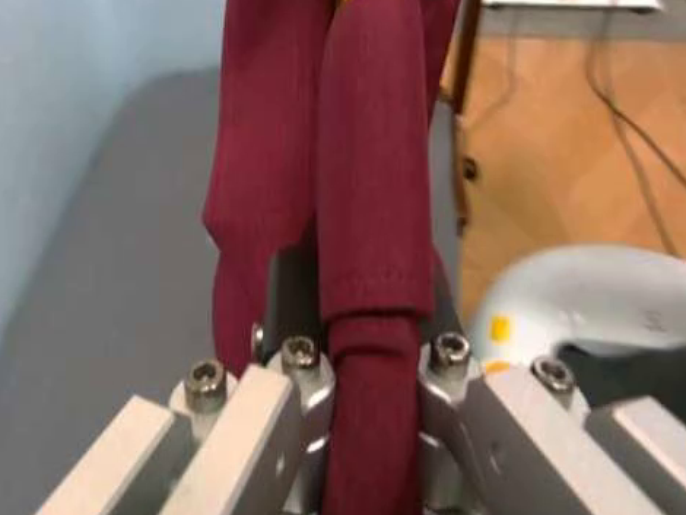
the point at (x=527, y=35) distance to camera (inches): 66.1
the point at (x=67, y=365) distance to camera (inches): 22.4
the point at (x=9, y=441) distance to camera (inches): 20.7
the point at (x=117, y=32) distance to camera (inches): 31.2
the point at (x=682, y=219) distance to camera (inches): 51.4
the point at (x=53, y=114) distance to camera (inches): 26.4
